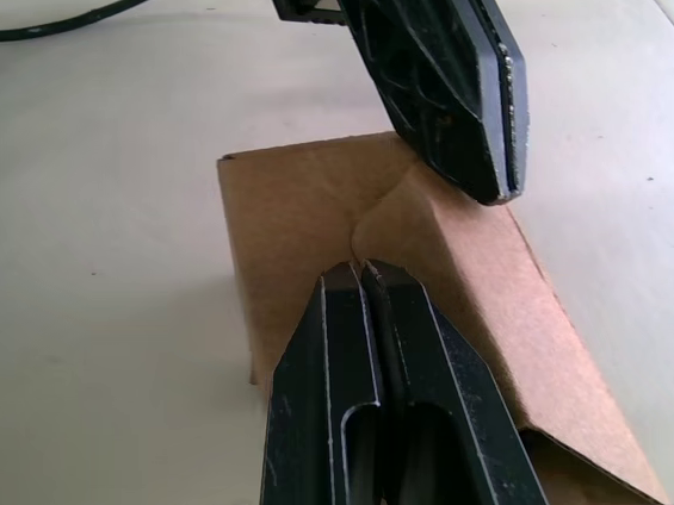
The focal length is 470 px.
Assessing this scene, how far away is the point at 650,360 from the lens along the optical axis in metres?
0.154

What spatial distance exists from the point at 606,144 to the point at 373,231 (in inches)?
5.80

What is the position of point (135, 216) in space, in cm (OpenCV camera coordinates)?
(-7.0, -1.3, 15.9)

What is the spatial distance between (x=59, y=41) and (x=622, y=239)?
0.802 ft

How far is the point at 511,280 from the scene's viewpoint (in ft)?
0.324

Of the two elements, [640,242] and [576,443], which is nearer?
[576,443]

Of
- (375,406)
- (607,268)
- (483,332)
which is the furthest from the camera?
(607,268)

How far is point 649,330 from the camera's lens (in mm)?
159

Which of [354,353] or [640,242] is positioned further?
[640,242]

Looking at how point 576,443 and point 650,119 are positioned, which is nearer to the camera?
point 576,443

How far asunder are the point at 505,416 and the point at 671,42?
259mm

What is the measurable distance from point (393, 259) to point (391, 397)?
45 mm

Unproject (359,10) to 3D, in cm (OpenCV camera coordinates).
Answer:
(0.5, -5.6, 10.7)

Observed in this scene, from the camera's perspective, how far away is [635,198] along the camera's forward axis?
0.617 feet

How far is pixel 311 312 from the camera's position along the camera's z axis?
3.00 inches

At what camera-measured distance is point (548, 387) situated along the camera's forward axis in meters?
0.083

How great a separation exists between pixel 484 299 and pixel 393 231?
2.6 cm

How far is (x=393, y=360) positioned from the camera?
67 millimetres

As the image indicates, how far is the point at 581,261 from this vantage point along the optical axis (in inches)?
6.77

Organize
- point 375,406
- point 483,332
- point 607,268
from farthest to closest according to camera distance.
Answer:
1. point 607,268
2. point 483,332
3. point 375,406

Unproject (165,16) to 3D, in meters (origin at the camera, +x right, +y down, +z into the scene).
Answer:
(-0.078, -0.107, 0.207)

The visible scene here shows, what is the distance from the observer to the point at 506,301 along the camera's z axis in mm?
93
